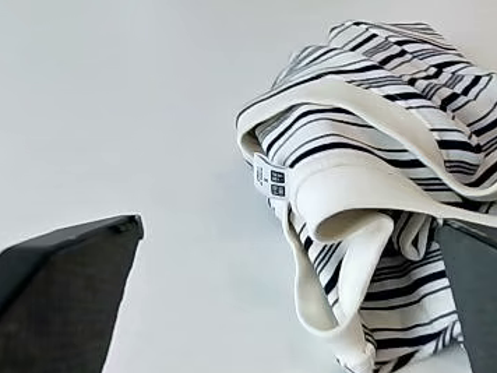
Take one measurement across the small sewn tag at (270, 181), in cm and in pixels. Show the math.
Real span ≈ 1.5 cm
Opposite edges: (270, 162), (270, 197)
Span in pixels = 197 - 162 = 35 px
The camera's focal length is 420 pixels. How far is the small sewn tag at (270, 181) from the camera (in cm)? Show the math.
Distance = focal length * real span / span in pixels = 420 * 1.5 / 35 = 18.0 cm
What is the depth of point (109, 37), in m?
0.291
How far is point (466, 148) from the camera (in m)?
0.180
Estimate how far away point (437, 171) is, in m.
0.165
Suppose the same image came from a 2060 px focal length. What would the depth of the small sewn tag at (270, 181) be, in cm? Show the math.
Distance = focal length * real span / span in pixels = 2060 * 1.5 / 35 = 88.3 cm
